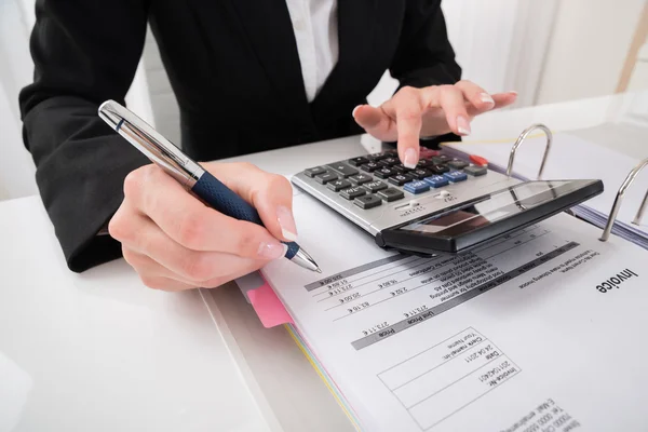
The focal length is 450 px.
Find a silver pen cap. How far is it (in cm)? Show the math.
Position in the image: (151, 143)
Edge pixels: (102, 104), (198, 179)
Apparent size = √((198 - 102)² + (179 - 104)²) = 122 px
Physical size ≈ 5.6 cm
Distance from the camera = focal length × physical size / apparent size = 450 × 5.6 / 122 = 20.7 cm
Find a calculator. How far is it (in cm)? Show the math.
Position in the image: (436, 199)
Edge pixels: (292, 181), (601, 192)
Apparent size = √((601 - 292)² + (192 - 181)²) = 309 px
Physical size ≈ 19.2 cm
Distance from the camera = focal length × physical size / apparent size = 450 × 19.2 / 309 = 28.0 cm
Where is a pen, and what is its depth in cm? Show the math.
Position in the image: (189, 172)
Edge pixels: (103, 105), (321, 271)
Apparent size = √((321 - 103)² + (271 - 105)²) = 274 px
Physical size ≈ 12.9 cm
Distance from the camera = focal length × physical size / apparent size = 450 × 12.9 / 274 = 21.2 cm
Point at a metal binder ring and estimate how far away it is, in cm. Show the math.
Position in the image: (522, 140)
Edge pixels: (507, 175), (548, 127)
Apparent size = √((548 - 507)² + (175 - 127)²) = 63 px
Physical size ≈ 4.6 cm
Distance from the camera = focal length × physical size / apparent size = 450 × 4.6 / 63 = 32.9 cm
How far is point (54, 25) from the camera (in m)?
0.382
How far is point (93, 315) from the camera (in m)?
0.236
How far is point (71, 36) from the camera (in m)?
0.381
